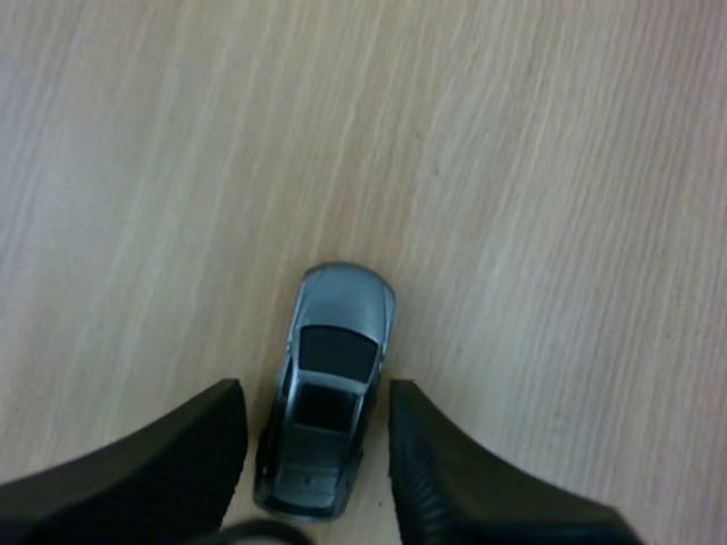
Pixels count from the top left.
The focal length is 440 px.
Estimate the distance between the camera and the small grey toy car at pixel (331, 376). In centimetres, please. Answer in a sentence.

Looking through the camera, the small grey toy car at pixel (331, 376) is about 10.7 centimetres away.

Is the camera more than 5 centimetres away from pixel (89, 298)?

yes

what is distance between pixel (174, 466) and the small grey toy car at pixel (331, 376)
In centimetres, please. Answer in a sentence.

The distance of pixel (174, 466) from the small grey toy car at pixel (331, 376) is about 4.0 centimetres.

